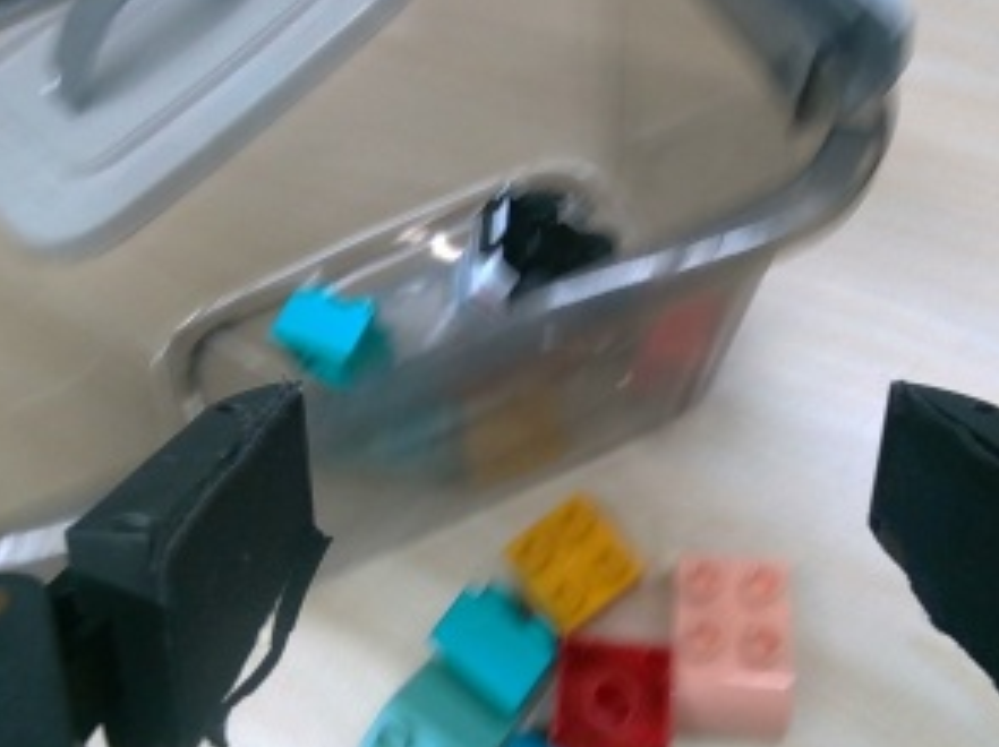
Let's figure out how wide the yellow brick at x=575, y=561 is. 0.034 m.
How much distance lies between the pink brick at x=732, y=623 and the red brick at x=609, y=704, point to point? 0.041 m.
